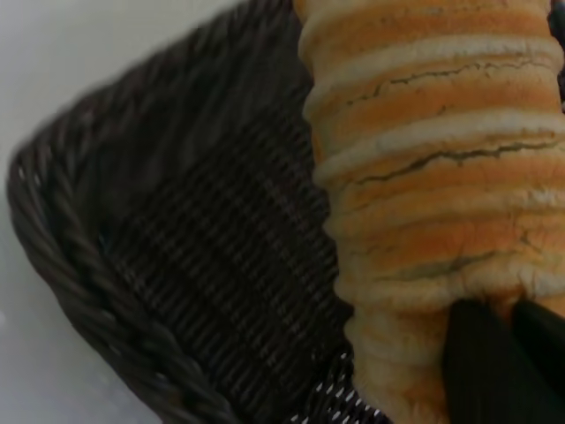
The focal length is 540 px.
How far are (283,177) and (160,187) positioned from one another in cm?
7.6

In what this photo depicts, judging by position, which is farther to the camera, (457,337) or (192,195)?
(192,195)

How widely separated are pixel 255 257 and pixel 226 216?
0.088ft

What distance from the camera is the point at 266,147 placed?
0.306 m

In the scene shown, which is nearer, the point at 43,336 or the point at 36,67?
the point at 43,336

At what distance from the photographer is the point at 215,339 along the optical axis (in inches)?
10.64

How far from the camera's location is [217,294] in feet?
0.903

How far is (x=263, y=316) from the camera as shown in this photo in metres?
0.285

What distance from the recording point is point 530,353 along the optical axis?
3.99 inches

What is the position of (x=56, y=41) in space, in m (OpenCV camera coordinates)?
(-0.113, -0.086, 0.266)

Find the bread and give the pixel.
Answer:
(433,176)

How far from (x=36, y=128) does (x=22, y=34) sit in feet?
0.156

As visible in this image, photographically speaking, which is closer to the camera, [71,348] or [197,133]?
[71,348]

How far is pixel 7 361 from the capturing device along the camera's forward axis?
0.737 feet

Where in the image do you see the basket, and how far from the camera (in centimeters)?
(177,265), 26.5 centimeters

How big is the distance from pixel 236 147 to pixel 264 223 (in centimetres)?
4.4

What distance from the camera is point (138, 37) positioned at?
0.942ft

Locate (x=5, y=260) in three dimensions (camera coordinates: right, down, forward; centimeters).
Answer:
(-12.1, 1.8, 23.3)

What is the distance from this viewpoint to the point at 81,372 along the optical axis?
0.777ft
